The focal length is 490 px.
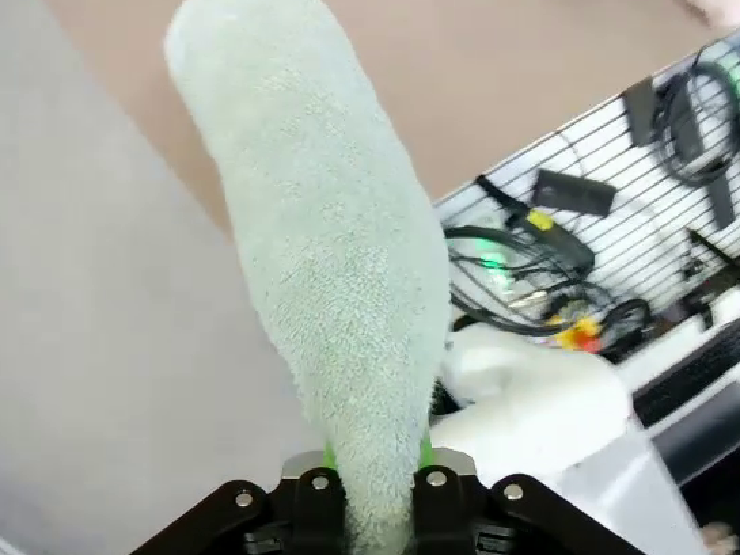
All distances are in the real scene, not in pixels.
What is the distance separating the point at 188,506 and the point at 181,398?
0.799 metres

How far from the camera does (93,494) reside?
6.996 feet

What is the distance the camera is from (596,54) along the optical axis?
502 mm

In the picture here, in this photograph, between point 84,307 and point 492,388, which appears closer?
point 492,388

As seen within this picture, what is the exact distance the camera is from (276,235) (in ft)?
0.434

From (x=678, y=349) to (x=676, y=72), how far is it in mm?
540

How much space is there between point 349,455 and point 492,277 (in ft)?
2.042

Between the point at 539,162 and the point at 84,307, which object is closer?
the point at 539,162

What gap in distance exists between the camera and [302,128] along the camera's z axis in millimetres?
143

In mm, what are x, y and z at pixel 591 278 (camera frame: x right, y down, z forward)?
(401, 0, 831)

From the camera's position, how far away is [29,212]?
54.57 inches

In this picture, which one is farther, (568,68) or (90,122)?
(90,122)

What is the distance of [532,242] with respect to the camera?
2.480 ft

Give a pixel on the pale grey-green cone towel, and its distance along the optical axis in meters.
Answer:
(327,276), 0.126 meters

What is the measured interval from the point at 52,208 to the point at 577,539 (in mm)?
1734

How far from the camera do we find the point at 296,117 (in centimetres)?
14.5

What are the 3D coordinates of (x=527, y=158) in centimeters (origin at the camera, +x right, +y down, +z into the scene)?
(24.1, -18.4, 71.5)

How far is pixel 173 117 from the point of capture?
0.498 m
